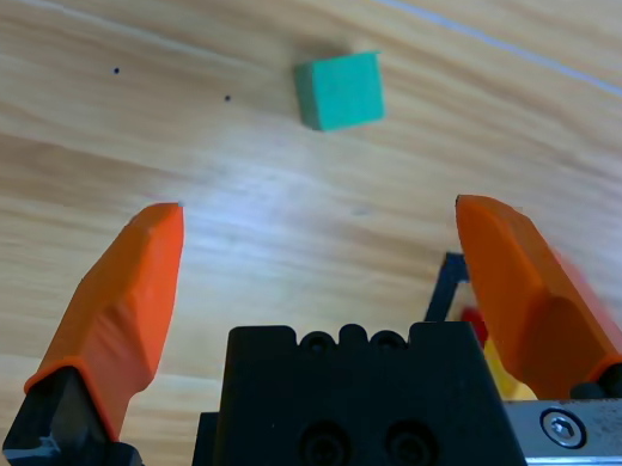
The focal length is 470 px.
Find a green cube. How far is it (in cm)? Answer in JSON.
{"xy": [339, 91], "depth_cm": 26.9}
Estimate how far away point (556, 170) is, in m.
0.364
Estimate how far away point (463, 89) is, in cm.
33.1
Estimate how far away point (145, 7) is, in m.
0.273
